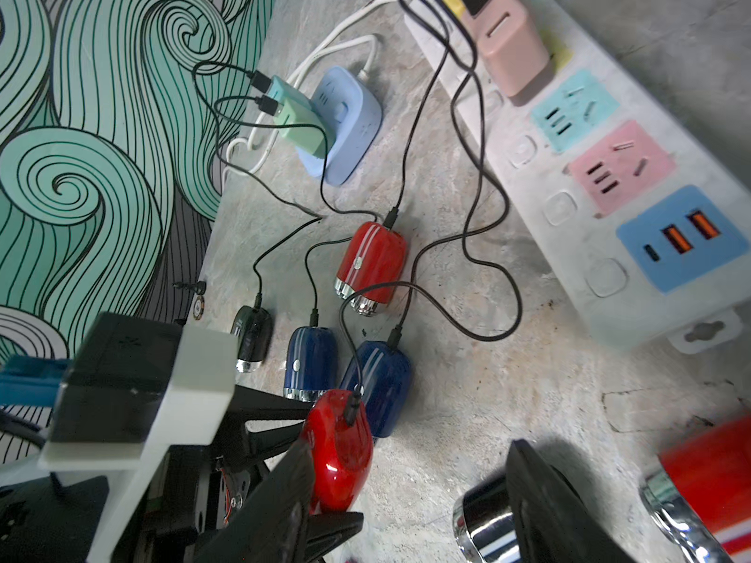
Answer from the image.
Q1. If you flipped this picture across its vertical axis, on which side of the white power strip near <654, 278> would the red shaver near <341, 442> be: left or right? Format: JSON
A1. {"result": "right"}

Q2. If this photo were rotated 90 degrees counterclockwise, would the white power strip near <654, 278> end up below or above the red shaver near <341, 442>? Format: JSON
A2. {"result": "above"}

